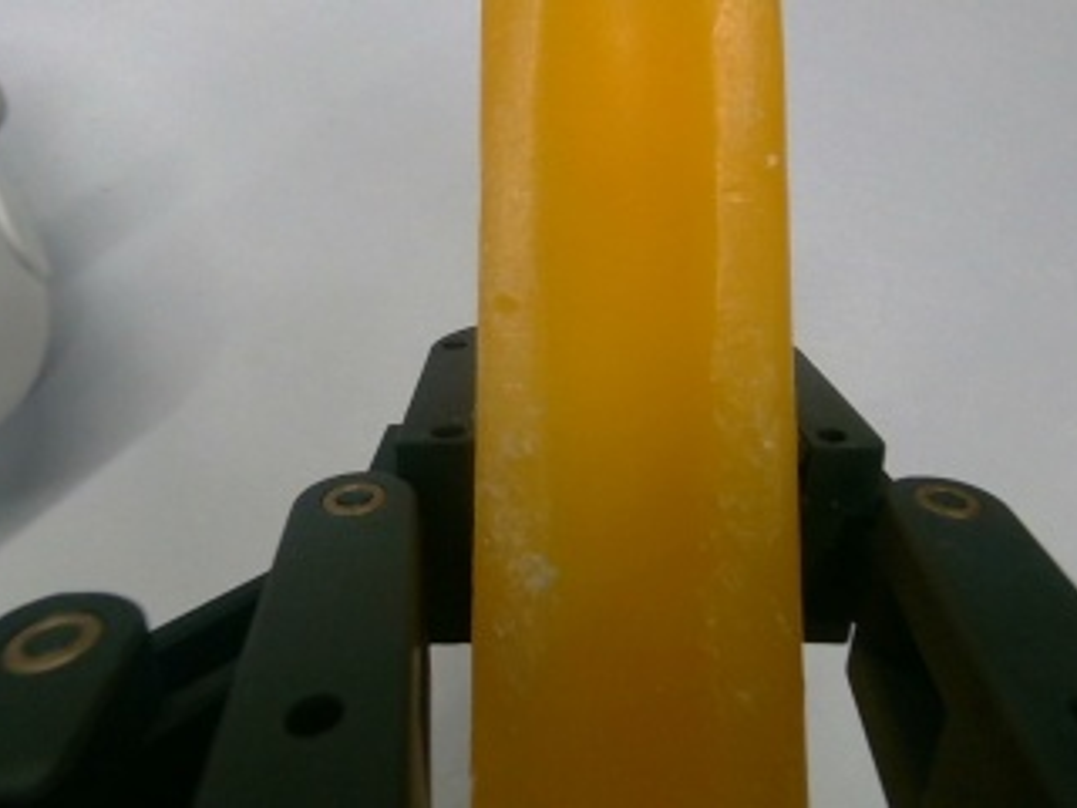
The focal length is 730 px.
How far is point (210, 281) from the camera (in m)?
0.198
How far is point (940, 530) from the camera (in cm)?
7.1
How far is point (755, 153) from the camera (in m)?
0.076
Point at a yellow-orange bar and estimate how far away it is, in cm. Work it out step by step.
Location: (637, 688)
Opposite edges: (479, 404), (792, 404)
Size in pixels = 792 - 479 = 313 px
Actual size ≈ 3.2 cm
Distance = focal length · actual size / size in pixels = 730 · 3.2 / 313 = 7.5 cm
